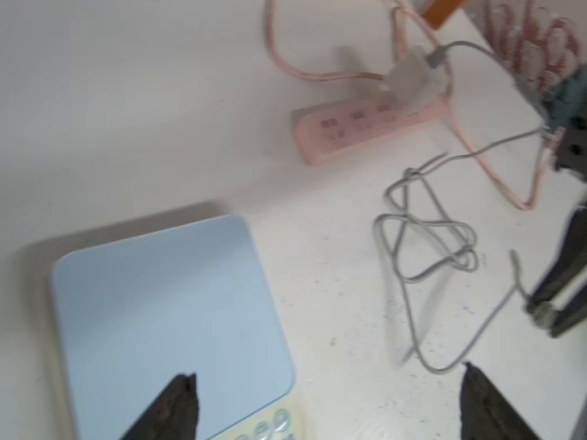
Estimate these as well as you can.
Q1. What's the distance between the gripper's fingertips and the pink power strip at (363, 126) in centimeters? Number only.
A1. 33.8

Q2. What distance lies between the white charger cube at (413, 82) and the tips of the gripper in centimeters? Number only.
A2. 38.6

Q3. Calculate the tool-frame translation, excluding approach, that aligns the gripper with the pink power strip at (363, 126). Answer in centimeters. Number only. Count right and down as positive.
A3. 4.5, 6.0

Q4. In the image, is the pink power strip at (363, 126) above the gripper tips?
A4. yes

